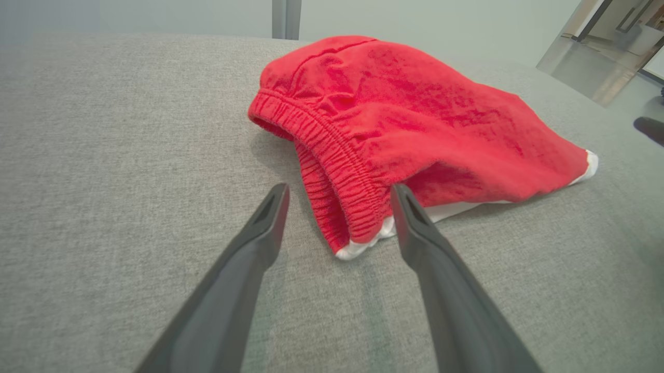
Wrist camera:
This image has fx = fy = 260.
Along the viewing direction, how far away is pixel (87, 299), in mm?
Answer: 104 millimeters.
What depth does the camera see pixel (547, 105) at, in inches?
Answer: 13.5 inches.
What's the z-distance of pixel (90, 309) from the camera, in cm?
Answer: 10.2 centimeters.
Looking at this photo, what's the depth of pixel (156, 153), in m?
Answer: 0.160 meters.
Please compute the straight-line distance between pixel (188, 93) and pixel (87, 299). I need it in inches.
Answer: 6.3 inches.
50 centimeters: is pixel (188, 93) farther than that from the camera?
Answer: No.
